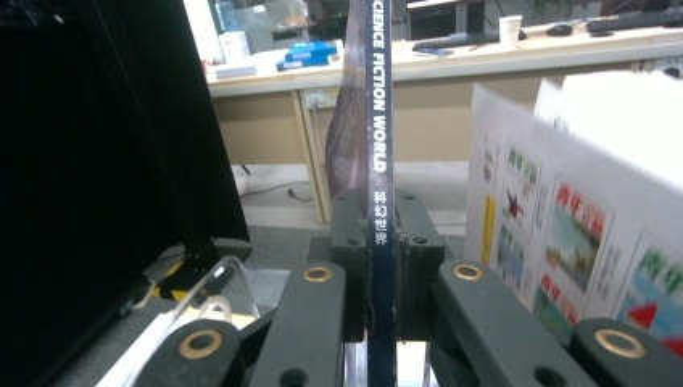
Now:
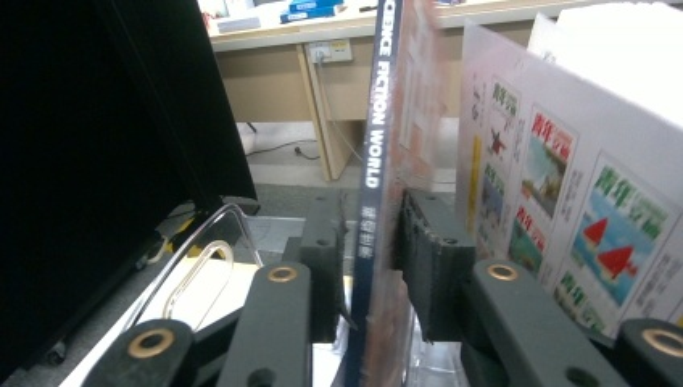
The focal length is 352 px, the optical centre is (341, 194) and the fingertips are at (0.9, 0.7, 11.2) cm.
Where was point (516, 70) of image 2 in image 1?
[533, 136]
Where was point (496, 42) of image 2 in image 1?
[508, 108]
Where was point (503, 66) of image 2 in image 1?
[518, 132]
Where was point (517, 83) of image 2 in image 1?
[536, 149]
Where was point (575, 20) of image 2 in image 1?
[584, 88]
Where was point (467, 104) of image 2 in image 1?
[478, 163]
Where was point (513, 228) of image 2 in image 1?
[536, 294]
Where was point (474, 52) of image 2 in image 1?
[483, 115]
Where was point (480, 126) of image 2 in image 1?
[494, 187]
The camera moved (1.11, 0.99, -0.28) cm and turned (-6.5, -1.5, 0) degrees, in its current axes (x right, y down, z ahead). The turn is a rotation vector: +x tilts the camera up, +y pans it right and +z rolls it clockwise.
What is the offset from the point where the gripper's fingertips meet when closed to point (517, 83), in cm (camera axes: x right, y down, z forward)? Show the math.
Same point in image 1: (536, 149)
Lens distortion: small
Corrected for the turn = (536, 149) rotated by (6.5, 1.5, 0) degrees = (553, 107)
Shift in x = 553 - 517 = 36 px
Pixels from centre = 553 - 341 = 212 px
Depth = (focal length · move right - pixels from centre · move ahead) / shift = (352 · 1.11 - 212 · (-0.28)) / 36 = (390.72 - (-59.36)) / 36 = 450.08 / 36 = 12.5 cm
Right of the camera = (x - centre x) · depth / focal length = (517 - 341) · 12.5 / 352 = 6.2 cm
Down from the camera = (y - centre y) · depth / focal length = (83 - 194) · 12.5 / 352 = -3.9 cm
Offset = (right, down, depth) - fingertips = (6.2, -3.9, 12.5) - (0.9, 0.7, 11.2) = (5.3, -4.6, 1.3) cm
Between the fingers? no
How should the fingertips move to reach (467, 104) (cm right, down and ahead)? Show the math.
Same point in image 1: (478, 163)
Lens distortion: small
Corrected for the turn = (478, 163) rotated by (6.5, 1.5, 0) degrees = (491, 122)
Shift in x = 491 - 467 = 24 px
Pixels from centre = 491 - 341 = 150 px
Depth = (focal length · move right - pixels from centre · move ahead) / shift = (352 · 1.11 - 150 · (-0.28)) / 24 = (390.72 - (-42)) / 24 = 432.72 / 24 = 18.0 cm
Right of the camera = (x - centre x) · depth / focal length = (467 - 341) · 18.0 / 352 = 6.4 cm
Down from the camera = (y - centre y) · depth / focal length = (104 - 194) · 18.0 / 352 = -4.6 cm
Offset = (right, down, depth) - fingertips = (6.4, -4.6, 18.0) - (0.9, 0.7, 11.2) = (5.5, -5.3, 6.8) cm
Between the fingers? no
